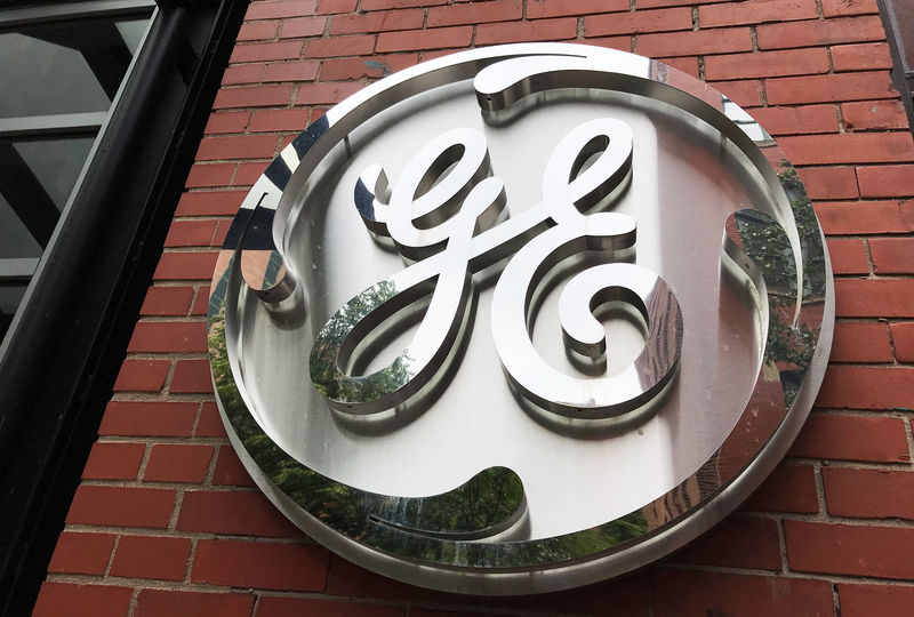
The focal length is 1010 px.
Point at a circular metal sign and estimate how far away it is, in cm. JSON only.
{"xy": [519, 318], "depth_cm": 151.7}
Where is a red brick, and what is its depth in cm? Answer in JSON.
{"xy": [261, 565], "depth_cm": 153.6}
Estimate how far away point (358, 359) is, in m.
1.587
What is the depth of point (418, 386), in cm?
151.8
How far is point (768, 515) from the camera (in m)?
1.425
